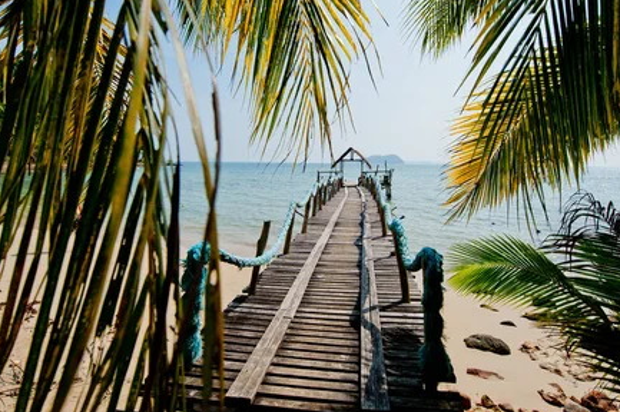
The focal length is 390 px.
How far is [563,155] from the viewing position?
7.02ft

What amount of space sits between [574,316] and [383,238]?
7.36 m

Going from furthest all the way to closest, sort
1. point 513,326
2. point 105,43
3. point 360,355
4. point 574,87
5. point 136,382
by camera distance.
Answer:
point 513,326, point 360,355, point 105,43, point 574,87, point 136,382

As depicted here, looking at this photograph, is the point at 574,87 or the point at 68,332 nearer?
the point at 68,332

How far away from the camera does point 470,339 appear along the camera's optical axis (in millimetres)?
8680

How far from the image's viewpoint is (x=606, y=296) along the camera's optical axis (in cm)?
336

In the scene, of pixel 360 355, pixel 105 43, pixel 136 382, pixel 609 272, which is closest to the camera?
pixel 136 382

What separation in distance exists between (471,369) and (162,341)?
797 centimetres

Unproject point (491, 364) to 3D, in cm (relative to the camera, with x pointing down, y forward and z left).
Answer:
(297, 768, -344)

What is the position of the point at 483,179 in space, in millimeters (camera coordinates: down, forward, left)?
(-215, 3070, -1358)

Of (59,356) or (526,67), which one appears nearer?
(59,356)

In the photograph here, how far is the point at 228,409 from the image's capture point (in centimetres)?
350

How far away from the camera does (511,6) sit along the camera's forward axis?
1.70m

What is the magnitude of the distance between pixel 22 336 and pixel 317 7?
790 centimetres

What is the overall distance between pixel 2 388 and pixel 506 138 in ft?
21.8

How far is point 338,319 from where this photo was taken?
5.34 meters

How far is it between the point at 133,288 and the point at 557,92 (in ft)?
6.88

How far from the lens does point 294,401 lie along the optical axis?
359 cm

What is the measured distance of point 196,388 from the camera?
12.0 ft

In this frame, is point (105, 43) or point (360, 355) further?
point (360, 355)

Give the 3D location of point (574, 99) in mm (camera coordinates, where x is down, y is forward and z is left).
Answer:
(-498, 1792, -1228)

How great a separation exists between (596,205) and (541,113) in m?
2.25

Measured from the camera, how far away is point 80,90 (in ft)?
2.03
